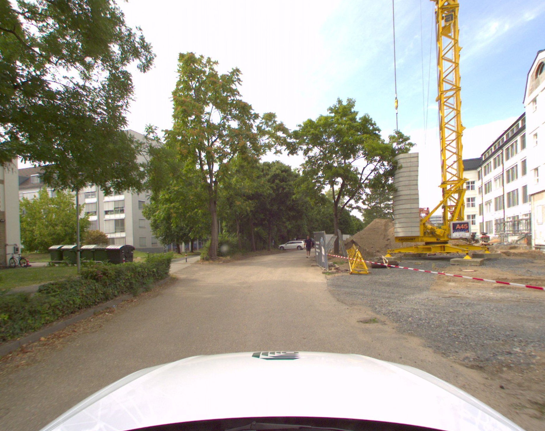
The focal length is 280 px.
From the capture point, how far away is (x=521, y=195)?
4496cm

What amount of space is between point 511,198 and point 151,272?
61416 millimetres

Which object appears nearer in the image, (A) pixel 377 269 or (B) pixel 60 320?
(B) pixel 60 320

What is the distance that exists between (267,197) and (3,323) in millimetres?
23538

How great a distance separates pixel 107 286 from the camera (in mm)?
6826

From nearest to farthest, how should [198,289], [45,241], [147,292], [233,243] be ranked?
[147,292]
[198,289]
[233,243]
[45,241]

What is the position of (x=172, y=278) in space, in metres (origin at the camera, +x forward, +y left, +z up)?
(11.73, 4.17, -2.60)

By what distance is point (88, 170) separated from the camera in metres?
5.77

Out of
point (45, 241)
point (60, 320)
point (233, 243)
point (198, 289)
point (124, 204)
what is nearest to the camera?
point (60, 320)

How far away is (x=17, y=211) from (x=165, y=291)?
752 inches

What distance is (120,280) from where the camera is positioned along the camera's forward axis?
7.38 metres

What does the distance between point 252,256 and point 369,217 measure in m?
60.2

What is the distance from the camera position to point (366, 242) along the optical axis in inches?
1189

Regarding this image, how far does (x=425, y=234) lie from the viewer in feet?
58.2

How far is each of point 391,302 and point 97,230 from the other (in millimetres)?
47029

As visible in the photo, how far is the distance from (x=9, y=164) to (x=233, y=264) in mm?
14654

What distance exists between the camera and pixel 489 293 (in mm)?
8069

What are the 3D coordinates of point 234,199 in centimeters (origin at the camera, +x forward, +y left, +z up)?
(2203, 290, 114)

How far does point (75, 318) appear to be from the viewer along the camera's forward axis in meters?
5.27

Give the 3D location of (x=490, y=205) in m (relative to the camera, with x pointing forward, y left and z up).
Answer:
(60.65, -46.01, 1.83)

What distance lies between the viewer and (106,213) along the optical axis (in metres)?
49.2

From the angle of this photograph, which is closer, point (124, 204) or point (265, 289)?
point (265, 289)
